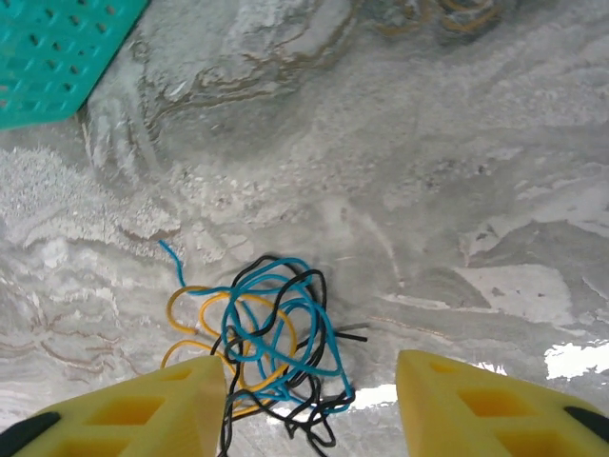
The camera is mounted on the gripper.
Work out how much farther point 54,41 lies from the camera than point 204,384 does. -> Depth difference is 6.3 cm.
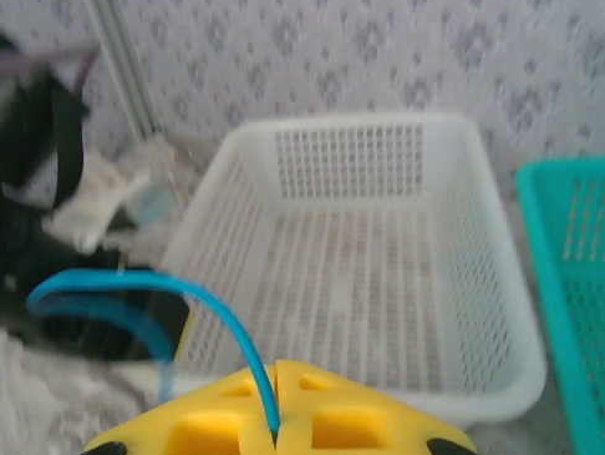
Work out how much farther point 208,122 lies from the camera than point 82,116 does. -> Depth difference is 54.6 cm.
